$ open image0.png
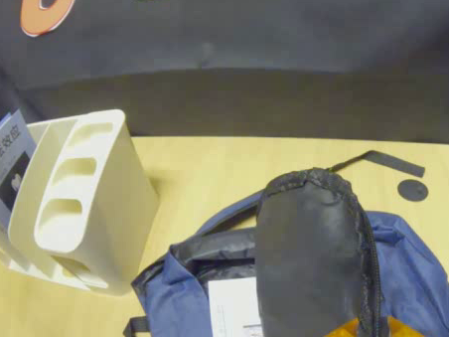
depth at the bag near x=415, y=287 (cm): 32.6
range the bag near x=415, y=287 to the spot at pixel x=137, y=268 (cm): 43.4
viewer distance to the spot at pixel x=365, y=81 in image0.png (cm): 53.0
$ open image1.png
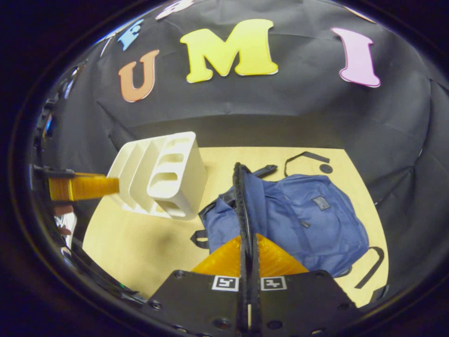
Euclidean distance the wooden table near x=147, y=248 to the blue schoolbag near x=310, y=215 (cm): 52.8
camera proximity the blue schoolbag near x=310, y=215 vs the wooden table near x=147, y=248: blue schoolbag
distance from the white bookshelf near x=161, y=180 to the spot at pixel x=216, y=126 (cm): 37.7
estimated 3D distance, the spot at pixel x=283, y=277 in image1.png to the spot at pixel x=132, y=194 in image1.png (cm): 49.1
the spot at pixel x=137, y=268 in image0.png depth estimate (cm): 52.3
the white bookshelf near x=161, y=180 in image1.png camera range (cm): 43.3
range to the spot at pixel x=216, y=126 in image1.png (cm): 67.1
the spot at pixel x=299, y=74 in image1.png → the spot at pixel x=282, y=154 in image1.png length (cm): 39.3
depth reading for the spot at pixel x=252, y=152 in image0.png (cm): 69.3
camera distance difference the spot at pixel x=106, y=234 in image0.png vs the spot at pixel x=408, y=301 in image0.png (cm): 13.1
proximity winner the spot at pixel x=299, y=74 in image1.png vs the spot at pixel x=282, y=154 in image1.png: spot at pixel x=299, y=74 in image1.png
